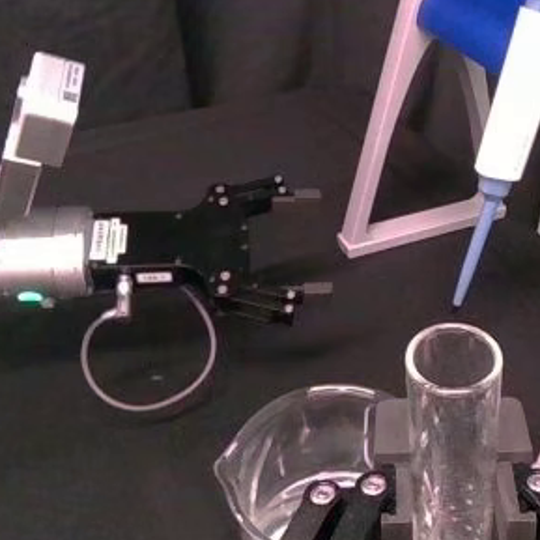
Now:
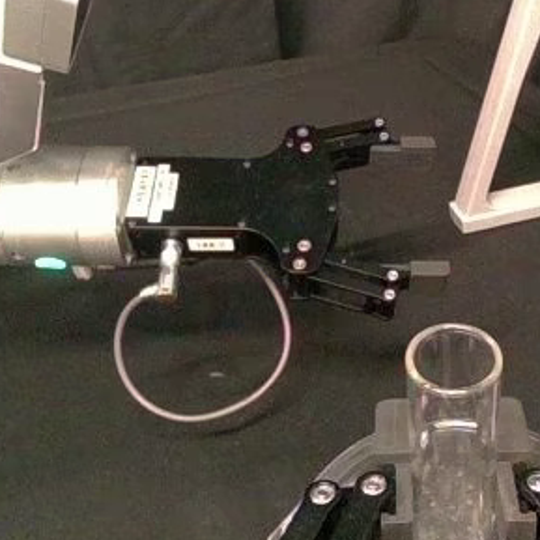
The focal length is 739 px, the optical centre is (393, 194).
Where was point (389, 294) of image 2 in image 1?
[288, 308]
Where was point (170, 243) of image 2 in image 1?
[124, 278]
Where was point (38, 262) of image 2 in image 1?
[20, 296]
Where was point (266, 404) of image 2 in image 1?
[198, 396]
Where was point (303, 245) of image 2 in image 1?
[224, 275]
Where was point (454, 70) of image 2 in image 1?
[342, 116]
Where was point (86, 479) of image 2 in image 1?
[60, 461]
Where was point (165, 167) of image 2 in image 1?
[116, 220]
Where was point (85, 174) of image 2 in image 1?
[58, 229]
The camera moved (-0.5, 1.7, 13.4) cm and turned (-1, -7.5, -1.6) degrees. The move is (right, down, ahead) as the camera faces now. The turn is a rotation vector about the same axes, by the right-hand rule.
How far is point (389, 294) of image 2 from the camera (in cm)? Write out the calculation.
Match in image 1: (288, 308)
Lens distortion: small
Corrected for the turn = (288, 308) rotated by (1, 7.5, 1.6) degrees = (383, 292)
Shift in x = 383 - 389 = -6 px, too small to triangulate
Depth ≈ 33.7 cm
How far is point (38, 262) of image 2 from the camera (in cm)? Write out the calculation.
Match in image 1: (20, 296)
Lens distortion: small
Corrected for the turn = (20, 296) rotated by (1, 7.5, 1.6) degrees = (133, 269)
Shift in x = 133 - 38 = 95 px
Pixels from centre = 133 - 393 = -260 px
Depth = (focal length × move right - pixels from centre × move ahead) / shift = (739 × (-0.5) - (-260) × 13.4) / 95 = (-369.5 - (-3484)) / 95 = 3114.5 / 95 = 32.8 cm
